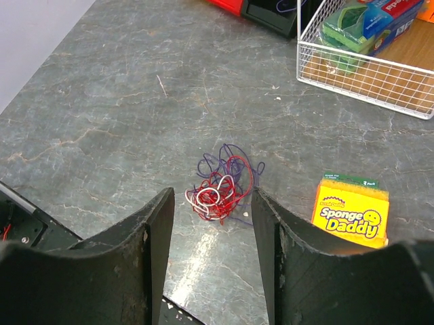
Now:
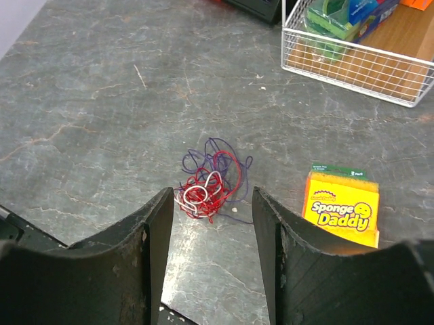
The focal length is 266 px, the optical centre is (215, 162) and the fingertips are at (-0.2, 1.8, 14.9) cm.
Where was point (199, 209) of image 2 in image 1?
[211, 211]
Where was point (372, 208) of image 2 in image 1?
[382, 215]
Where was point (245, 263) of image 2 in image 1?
[254, 267]
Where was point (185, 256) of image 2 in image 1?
[196, 257]
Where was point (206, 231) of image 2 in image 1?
[217, 234]
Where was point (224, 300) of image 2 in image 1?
[231, 302]
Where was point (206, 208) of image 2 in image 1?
[218, 210]
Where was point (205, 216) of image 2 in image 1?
[216, 218]
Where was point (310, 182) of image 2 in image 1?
[320, 188]
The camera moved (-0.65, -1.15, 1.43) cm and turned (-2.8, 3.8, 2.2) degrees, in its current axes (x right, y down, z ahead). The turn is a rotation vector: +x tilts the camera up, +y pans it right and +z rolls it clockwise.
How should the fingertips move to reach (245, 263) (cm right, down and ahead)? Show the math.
In image 1: (254, 267)
Lens distortion: small
With the camera's turn undone = (254, 267) rotated by (2.8, -3.8, -2.2) degrees = (239, 250)
Disparity in y = 250 - 263 = -13 px
Pixels from centre = 250 - 162 = 88 px
Depth = (focal length * move down - pixels from centre * move ahead) / disparity = (266 * (-1.15) - 88 * 1.43) / (-13) = (-305.9 - 125.84) / (-13) = -431.74 / (-13) = 33.2 cm
Right of the camera = (x - centre x) * depth / focal length = (245 - 215) * 33.2 / 266 = 3.7 cm
Down from the camera = (y - centre y) * depth / focal length = (263 - 162) * 33.2 / 266 = 12.6 cm
From the fingertips = (right, down, depth) - fingertips = (3.7, 12.6, 33.2) - (-0.2, 1.8, 14.9) = (3.9, 10.8, 18.3) cm
Would the fingertips close on that exact spot? no
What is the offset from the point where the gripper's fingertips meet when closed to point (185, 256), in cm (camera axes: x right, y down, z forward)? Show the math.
In image 1: (196, 257)
Lens distortion: small
With the camera's turn undone = (196, 257) rotated by (2.8, -3.8, -2.2) degrees = (182, 244)
Disparity in y = 244 - 256 = -12 px
Pixels from centre = 244 - 162 = 82 px
Depth = (focal length * move down - pixels from centre * move ahead) / disparity = (266 * (-1.15) - 82 * 1.43) / (-12) = (-305.9 - 117.26) / (-12) = -423.16 / (-12) = 35.3 cm
Right of the camera = (x - centre x) * depth / focal length = (185 - 215) * 35.3 / 266 = -4.0 cm
Down from the camera = (y - centre y) * depth / focal length = (256 - 162) * 35.3 / 266 = 12.5 cm
From the fingertips = (right, down, depth) - fingertips = (-4.0, 12.5, 35.3) - (-0.2, 1.8, 14.9) = (-3.8, 10.7, 20.4) cm
Would the fingertips close on that exact spot? no
